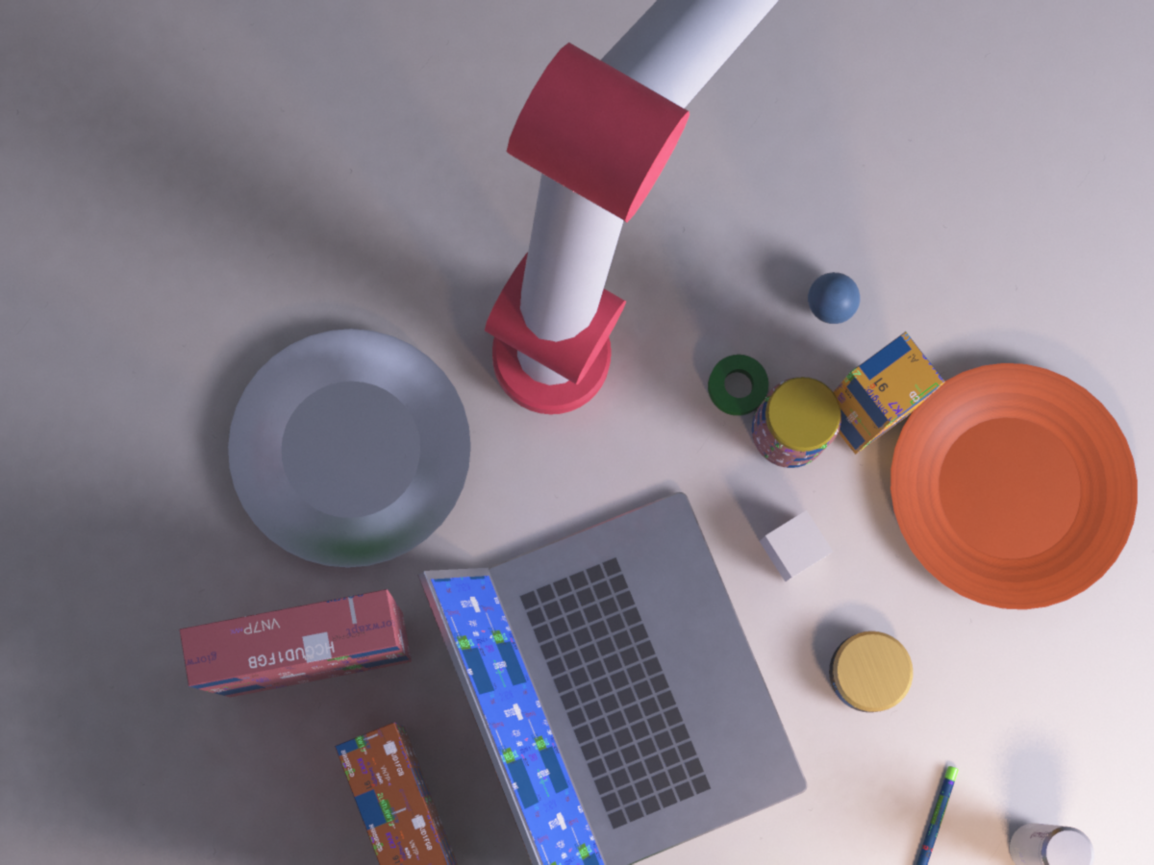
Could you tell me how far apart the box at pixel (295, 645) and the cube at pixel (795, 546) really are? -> 0.56 metres
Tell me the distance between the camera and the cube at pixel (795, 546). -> 2.07 metres
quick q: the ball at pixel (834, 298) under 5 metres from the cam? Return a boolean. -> true
